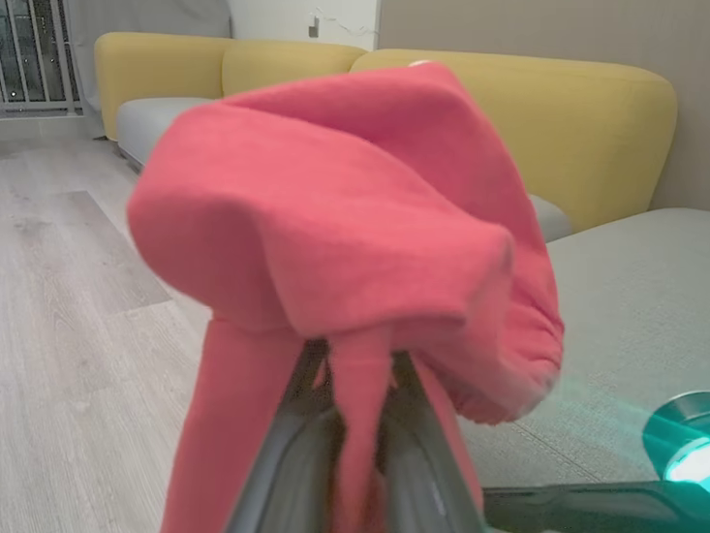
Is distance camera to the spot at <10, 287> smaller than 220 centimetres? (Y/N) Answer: Y
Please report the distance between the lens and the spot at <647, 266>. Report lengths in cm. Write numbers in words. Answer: seventy-seven centimetres
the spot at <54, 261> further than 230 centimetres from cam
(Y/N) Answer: N
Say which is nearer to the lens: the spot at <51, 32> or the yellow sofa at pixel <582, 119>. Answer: the yellow sofa at pixel <582, 119>
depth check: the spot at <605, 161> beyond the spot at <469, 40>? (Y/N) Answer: N
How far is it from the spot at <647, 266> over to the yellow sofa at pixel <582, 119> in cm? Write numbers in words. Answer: fifty-five centimetres
